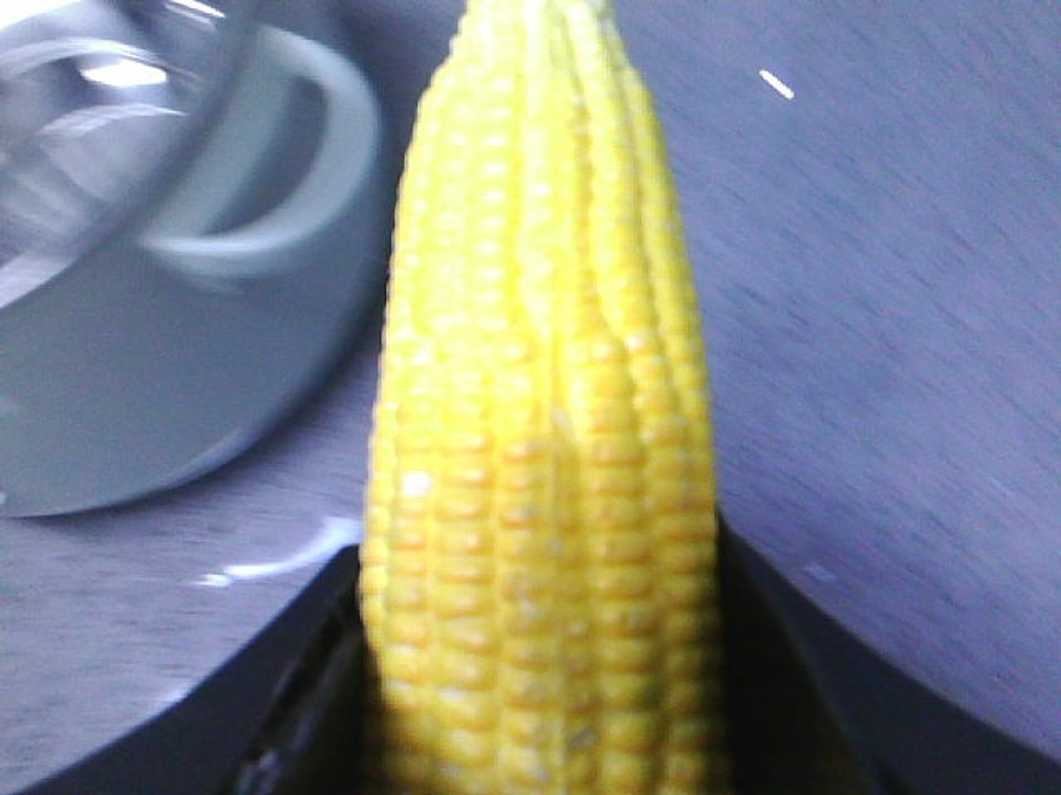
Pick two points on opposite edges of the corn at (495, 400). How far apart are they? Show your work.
Physical size ~ 4.0 cm
Opposite edges: (377, 406), (707, 392)
Size in the image = sqrt((707 - 377)**2 + (406 - 392)**2) = 330 px
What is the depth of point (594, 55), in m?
0.111
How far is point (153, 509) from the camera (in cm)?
31.2
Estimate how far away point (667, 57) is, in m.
0.372
